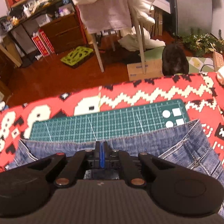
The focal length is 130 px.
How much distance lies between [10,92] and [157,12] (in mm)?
2030

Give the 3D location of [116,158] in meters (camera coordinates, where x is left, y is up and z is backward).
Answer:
(-0.004, -0.035, -0.091)

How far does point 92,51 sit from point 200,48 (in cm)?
110.2

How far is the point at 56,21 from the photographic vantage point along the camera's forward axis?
112.8 centimetres

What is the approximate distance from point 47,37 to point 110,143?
5.715ft

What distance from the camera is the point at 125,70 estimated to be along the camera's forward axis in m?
0.999

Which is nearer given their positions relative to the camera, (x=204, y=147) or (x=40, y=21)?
(x=204, y=147)

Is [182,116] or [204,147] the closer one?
[204,147]

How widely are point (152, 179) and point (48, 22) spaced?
172.6 cm

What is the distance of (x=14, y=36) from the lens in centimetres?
135.6

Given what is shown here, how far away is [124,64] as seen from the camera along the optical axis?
1.040 metres

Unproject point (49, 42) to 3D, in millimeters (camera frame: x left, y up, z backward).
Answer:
(842, 980, -1439)

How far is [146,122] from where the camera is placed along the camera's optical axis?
0.616ft

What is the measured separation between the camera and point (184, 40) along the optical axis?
0.995m

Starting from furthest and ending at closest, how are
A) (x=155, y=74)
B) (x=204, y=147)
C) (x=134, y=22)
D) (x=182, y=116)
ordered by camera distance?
(x=155, y=74)
(x=134, y=22)
(x=182, y=116)
(x=204, y=147)

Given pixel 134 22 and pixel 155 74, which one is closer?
pixel 134 22

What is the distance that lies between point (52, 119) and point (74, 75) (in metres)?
0.987

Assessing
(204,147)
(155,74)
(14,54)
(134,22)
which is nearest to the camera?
(204,147)

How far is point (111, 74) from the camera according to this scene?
39.75 inches

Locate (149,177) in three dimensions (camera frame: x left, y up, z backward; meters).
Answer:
(-0.023, -0.038, -0.067)

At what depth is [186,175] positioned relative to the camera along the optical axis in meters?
0.054

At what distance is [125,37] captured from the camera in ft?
3.765

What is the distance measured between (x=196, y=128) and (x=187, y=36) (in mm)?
1356
